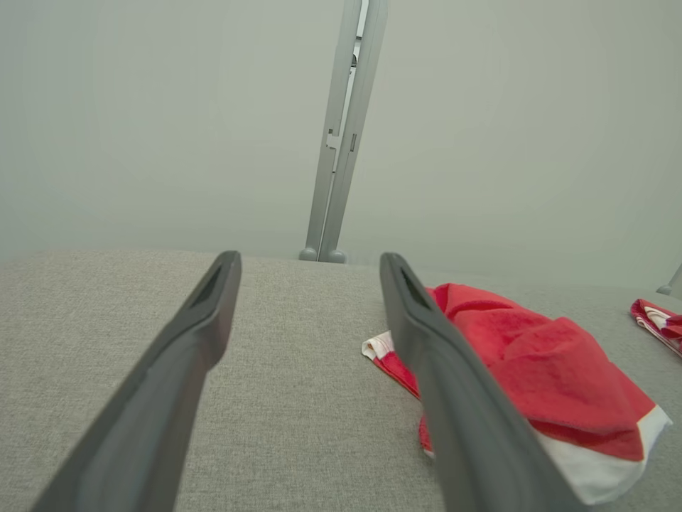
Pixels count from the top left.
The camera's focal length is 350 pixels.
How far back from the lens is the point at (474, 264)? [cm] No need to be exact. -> 89 cm.
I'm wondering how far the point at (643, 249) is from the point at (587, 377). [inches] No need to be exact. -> 39 in.
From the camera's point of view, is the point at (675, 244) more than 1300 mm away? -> No.
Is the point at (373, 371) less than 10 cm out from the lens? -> No.
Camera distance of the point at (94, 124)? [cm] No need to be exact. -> 59 cm.
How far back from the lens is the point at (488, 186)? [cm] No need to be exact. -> 79 cm.
